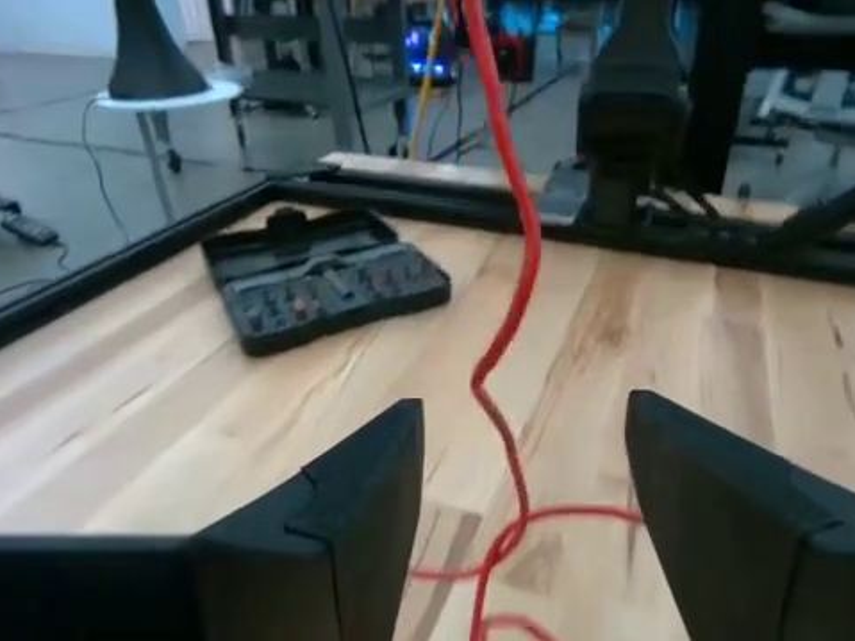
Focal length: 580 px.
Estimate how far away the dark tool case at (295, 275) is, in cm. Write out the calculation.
Real span ≈ 15.2 cm
Edge pixels: (222, 297), (407, 243)
Span in pixels = √((407 − 222)² + (297 − 243)²) = 193 px
Distance = focal length × real span ÷ span in pixels = 580 × 15.2 ÷ 193 = 45.7 cm
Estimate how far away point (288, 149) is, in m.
3.264
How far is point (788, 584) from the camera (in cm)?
6.1
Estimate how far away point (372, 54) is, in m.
3.162
